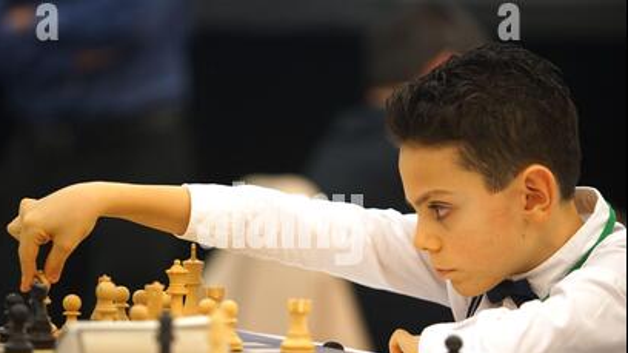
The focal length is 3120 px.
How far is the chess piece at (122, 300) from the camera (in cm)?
476.2
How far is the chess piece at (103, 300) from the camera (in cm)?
461.3
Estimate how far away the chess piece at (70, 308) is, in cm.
482.8
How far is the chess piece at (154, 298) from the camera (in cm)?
476.6
